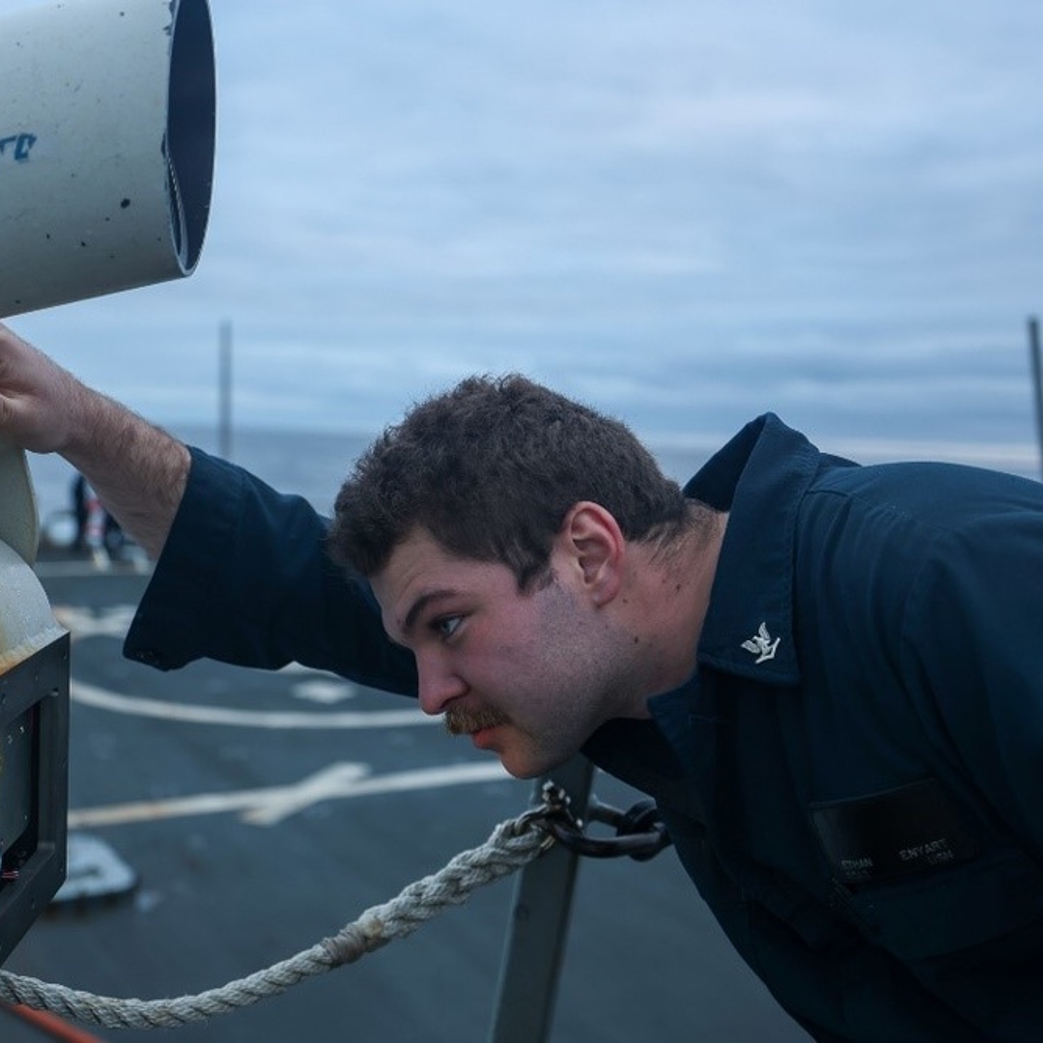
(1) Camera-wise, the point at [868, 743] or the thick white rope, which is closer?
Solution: The point at [868, 743]
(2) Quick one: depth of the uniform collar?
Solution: Roughly 113.4 centimetres
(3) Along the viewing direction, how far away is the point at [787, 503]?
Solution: Roughly 114.4 centimetres
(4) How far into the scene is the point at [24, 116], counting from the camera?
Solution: Roughly 95.9 centimetres
